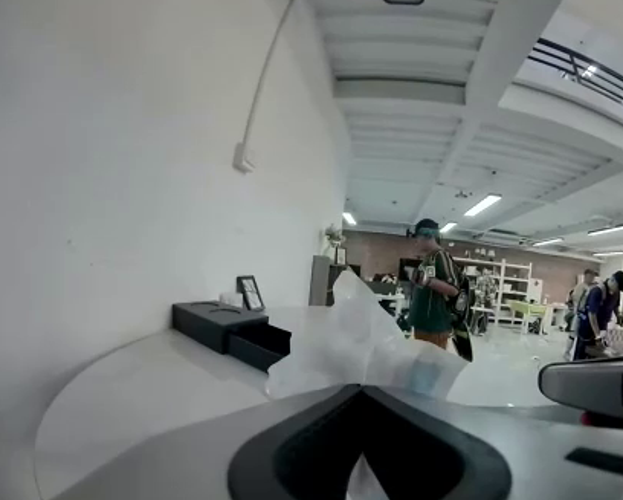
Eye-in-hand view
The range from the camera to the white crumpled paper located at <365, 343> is 11 cm.
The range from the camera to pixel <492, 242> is 371 cm.
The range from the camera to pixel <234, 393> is 34 cm.
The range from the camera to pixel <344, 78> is 183 cm.
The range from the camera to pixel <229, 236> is 85 cm.
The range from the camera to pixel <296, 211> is 141 cm.
